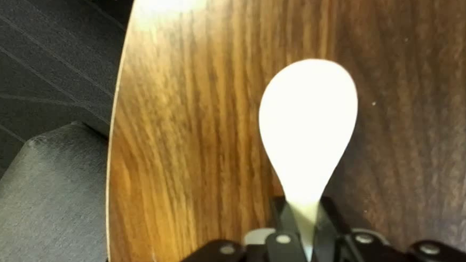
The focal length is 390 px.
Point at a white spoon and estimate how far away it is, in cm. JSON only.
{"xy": [309, 101], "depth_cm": 15.4}
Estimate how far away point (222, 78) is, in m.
0.166
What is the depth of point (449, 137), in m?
0.175
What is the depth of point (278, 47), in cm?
16.1
